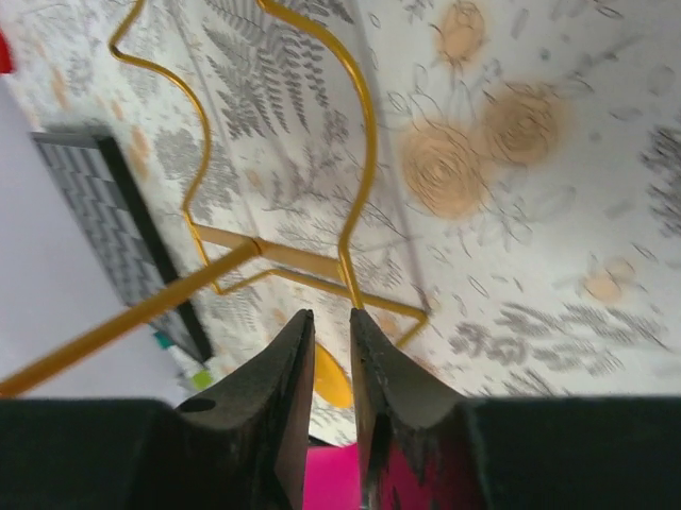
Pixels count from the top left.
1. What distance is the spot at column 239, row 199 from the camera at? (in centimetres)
around 34.3 centimetres
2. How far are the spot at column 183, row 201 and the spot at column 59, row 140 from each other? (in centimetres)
around 27.0 centimetres
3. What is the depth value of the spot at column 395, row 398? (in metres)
around 0.075 metres
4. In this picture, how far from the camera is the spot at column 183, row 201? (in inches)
around 16.5 inches
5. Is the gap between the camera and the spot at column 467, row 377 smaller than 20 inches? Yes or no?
yes
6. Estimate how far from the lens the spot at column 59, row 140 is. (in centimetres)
around 56.5 centimetres
